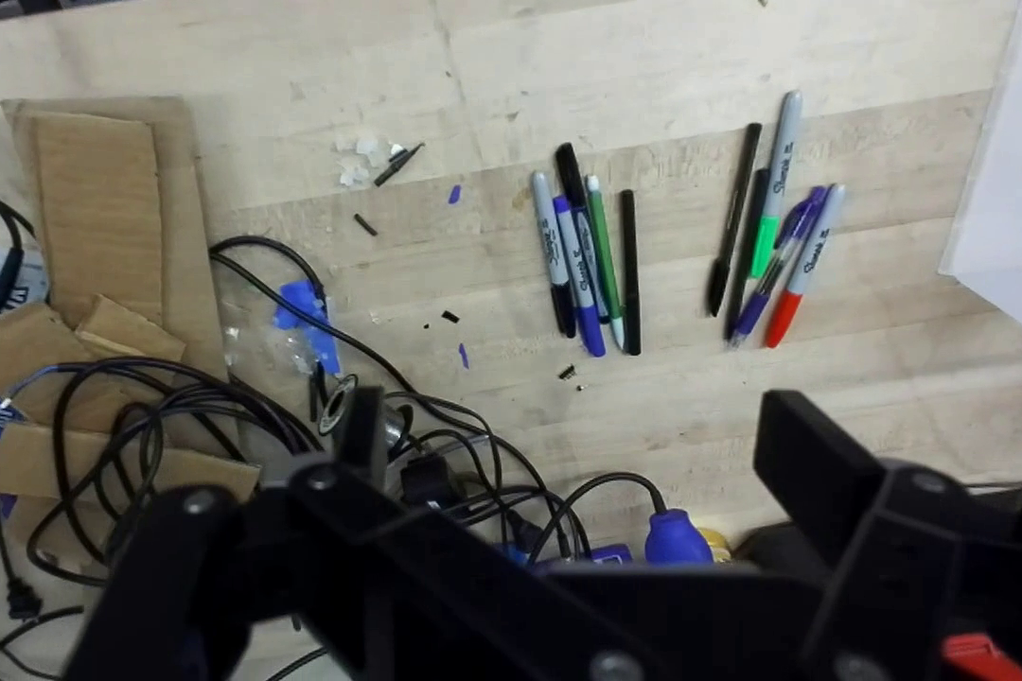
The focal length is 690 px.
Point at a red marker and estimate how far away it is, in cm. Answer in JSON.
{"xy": [816, 242], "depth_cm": 51.7}
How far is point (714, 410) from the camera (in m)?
0.602
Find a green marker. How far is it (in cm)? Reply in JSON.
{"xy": [593, 181], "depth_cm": 48.6}
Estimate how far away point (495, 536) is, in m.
0.639
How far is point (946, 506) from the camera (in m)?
0.109
